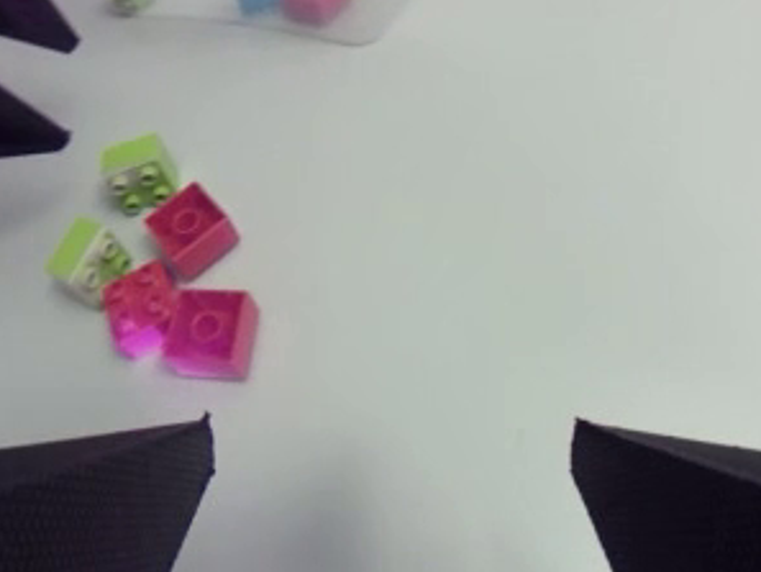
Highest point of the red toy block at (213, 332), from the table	2 centimeters
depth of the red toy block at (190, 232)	25 centimeters
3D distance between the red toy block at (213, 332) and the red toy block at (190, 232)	5 centimeters
